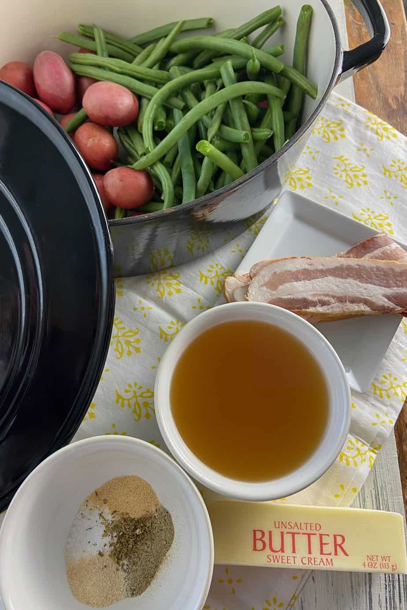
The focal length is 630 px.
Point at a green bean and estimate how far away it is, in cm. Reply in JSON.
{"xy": [190, 115], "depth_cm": 40.6}
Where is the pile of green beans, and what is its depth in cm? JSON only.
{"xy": [201, 97], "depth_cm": 44.0}
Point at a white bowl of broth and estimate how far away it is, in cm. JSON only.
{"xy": [252, 401], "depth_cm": 38.0}
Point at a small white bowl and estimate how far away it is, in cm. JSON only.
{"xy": [326, 368], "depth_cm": 37.7}
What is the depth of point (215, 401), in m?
0.380
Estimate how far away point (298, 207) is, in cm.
43.5
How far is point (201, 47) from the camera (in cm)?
44.0
